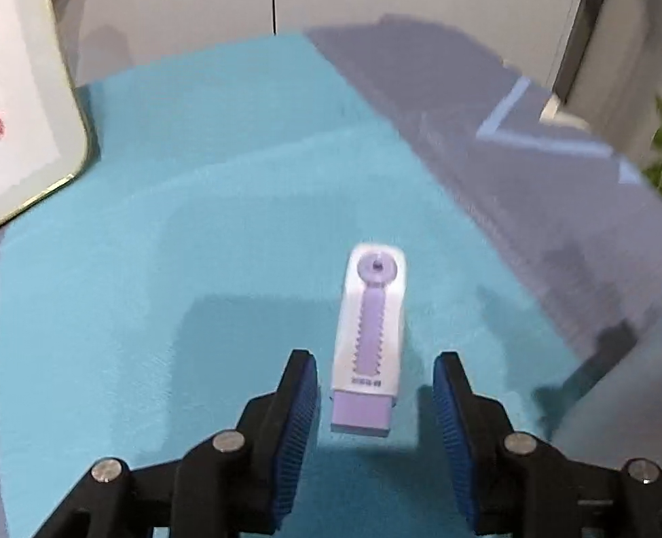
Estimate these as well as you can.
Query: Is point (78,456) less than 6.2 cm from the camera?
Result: No
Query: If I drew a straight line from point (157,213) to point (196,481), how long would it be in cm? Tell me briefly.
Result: About 16.5 cm, straight-line.
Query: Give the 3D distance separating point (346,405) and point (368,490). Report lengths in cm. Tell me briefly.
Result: They're about 3.1 cm apart.
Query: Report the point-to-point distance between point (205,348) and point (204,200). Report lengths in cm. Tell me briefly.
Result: Looks like 8.4 cm.
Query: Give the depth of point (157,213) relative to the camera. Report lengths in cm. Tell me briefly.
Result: Approximately 20.3 cm.
